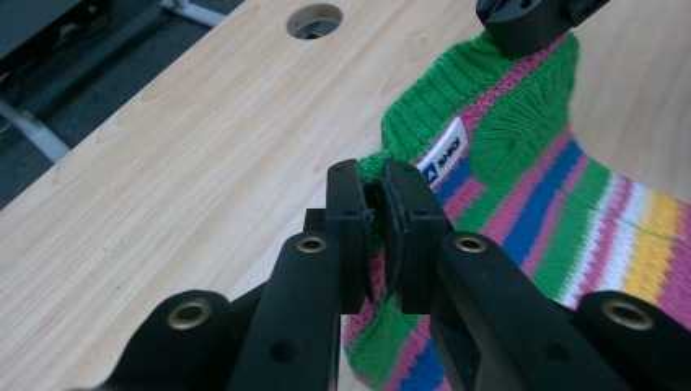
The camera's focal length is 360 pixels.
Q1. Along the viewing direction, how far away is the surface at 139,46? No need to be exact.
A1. 1.4m

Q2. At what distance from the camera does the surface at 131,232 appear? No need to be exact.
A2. 0.2m

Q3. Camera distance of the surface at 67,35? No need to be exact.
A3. 1.4m

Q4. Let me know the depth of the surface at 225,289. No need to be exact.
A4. 0.2m

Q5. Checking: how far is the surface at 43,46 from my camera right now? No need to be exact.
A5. 1.4m

